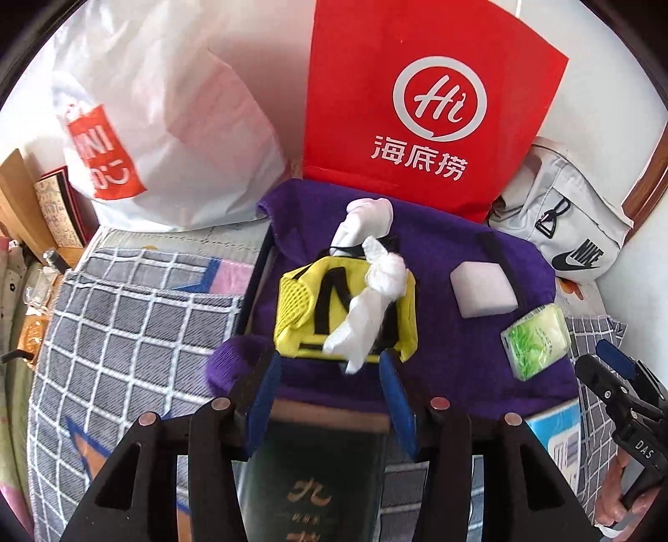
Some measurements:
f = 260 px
In this image, the point at (241, 234) is behind the point at (483, 114) by roughly 91 mm.
Measured from the camera, the point at (449, 273) is 251 mm away.
Depth-wise, of the point at (516, 281) and the point at (128, 386), the nearer is the point at (128, 386).
